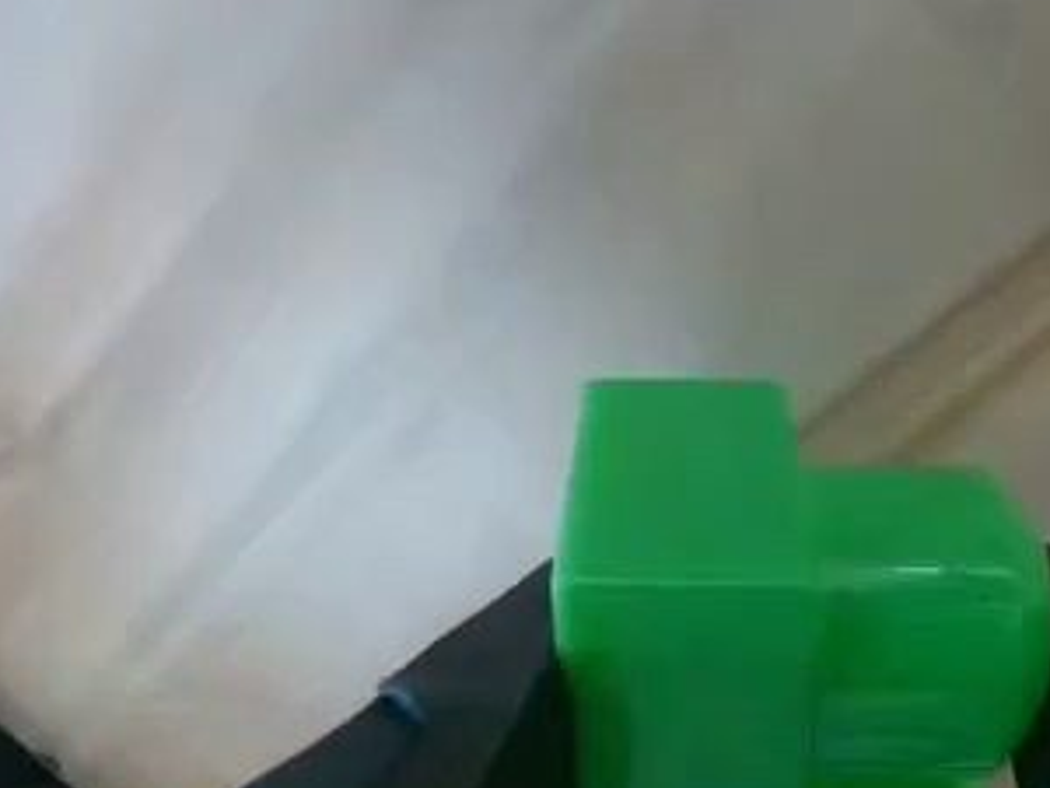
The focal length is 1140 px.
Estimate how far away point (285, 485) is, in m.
0.14
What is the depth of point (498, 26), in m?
0.11
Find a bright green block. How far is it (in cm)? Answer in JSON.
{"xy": [799, 607], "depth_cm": 7.8}
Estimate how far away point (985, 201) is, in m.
0.10
